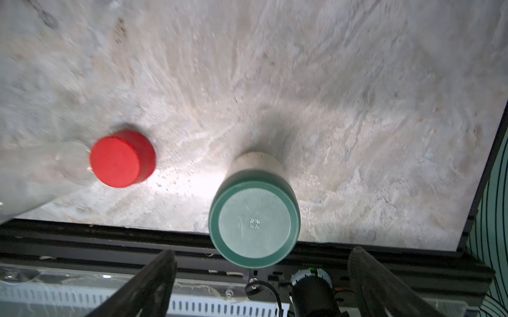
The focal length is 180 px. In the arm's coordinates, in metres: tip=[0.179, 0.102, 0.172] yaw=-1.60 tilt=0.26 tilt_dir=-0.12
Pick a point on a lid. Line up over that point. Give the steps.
Lid: at (254, 222)
Going straight down, the gripper lands at: (258, 206)
Error right in the image ≈ -0.003 m
Error up in the image ≈ -0.013 m
Image right, in the arm's axes = (cos(yaw), sin(yaw)) = (cos(-1.60), sin(-1.60)) = (-0.029, -1.000)
Image up, in the arm's axes = (-sin(yaw), cos(yaw)) = (1.000, -0.029)
Move = error right × image right + error up × image up = -0.003 × (-0.029, -1.000) + (-0.013) × (1.000, -0.029) = (-0.013, 0.003) m
Target = tip + move = (0.179, 0.102) + (-0.013, 0.003) = (0.166, 0.105) m
Length of the move = √((-0.013)² + 0.003²) = 0.013 m
Lined up before the move (within 0.02 m)? 0.013 < 0.02, so yes
